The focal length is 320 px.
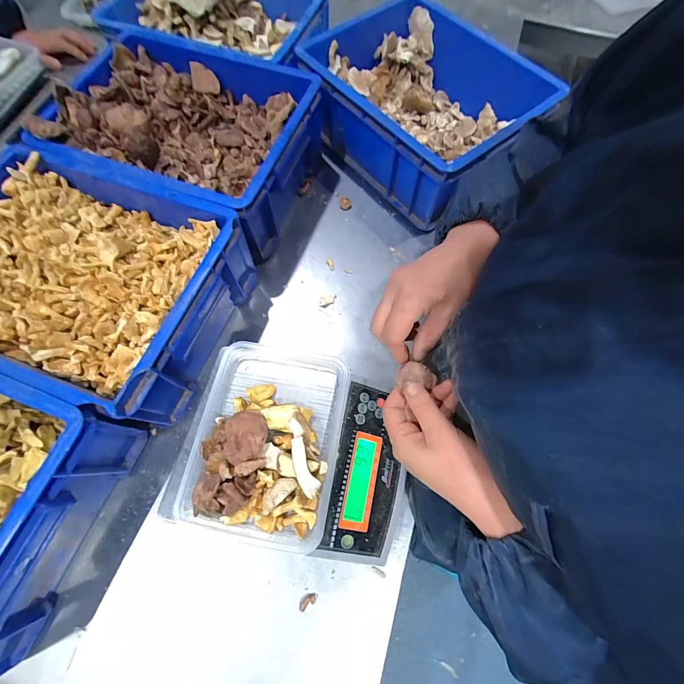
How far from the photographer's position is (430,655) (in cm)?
92.2

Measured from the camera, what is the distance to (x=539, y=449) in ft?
0.540

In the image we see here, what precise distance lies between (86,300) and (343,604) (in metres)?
0.463

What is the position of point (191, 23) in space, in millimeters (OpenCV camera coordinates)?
(-302, -641, 651)

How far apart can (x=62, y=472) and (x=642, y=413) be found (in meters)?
0.429

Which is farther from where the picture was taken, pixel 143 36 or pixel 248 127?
pixel 143 36

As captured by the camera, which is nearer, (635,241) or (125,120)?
(635,241)

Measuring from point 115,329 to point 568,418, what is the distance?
1.375 ft

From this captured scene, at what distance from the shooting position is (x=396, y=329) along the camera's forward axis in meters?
0.274

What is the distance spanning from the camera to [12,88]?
1.745 ft

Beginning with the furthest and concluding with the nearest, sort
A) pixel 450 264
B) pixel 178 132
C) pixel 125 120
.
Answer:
pixel 178 132 → pixel 125 120 → pixel 450 264

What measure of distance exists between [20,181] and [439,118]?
0.668 metres

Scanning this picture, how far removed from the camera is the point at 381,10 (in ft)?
1.828

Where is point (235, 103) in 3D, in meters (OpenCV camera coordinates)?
(-0.183, -0.409, 0.554)

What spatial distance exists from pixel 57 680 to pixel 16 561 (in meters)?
0.166

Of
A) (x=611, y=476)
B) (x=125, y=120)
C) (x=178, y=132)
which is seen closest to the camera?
(x=611, y=476)

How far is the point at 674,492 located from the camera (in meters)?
0.125

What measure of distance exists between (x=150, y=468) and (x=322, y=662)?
29.2 cm

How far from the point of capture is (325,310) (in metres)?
0.486

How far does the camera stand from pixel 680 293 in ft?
0.430

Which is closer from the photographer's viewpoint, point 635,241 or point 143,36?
point 635,241

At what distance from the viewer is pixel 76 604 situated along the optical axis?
13.91 inches

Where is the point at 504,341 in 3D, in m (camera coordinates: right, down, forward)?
(0.097, -0.001, 0.193)
